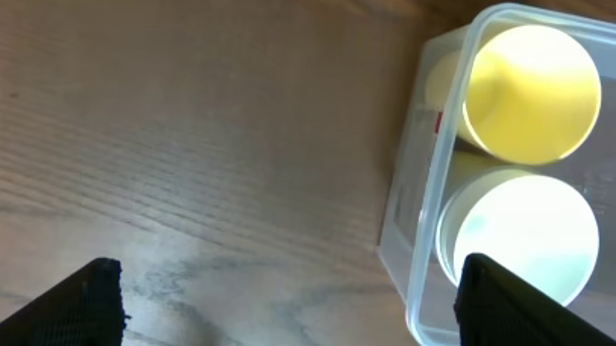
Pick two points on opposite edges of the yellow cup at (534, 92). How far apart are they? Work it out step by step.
Physical size ~ 7.6 cm
Edge pixels: (518, 163), (550, 27)
Size in the image = sqrt((550 - 518)**2 + (163 - 27)**2) = 140 px
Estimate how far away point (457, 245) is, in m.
0.244
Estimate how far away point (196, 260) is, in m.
0.341
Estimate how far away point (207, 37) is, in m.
0.332
